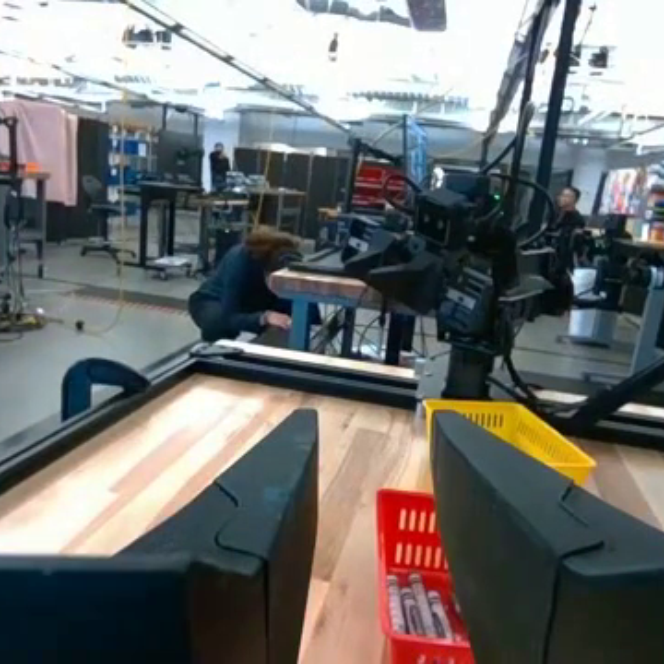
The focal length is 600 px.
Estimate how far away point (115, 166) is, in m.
5.093
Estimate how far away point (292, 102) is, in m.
4.717
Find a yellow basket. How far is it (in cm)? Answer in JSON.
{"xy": [509, 421], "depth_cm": 64.2}
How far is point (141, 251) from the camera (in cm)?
560.3
